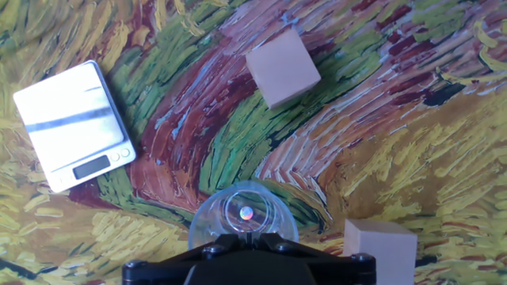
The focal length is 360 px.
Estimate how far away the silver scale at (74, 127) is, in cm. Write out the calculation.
Actual size ≈ 12.3 cm
Opposite edges: (53, 77), (95, 176)
Apparent size = sqrt((95 - 53)^2 + (176 - 77)^2) = 108 px
Depth = focal length * actual size / apparent size = 360 * 12.3 / 108 = 41.0 cm
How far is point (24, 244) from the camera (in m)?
0.420
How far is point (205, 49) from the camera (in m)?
0.423
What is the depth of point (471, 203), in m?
0.419
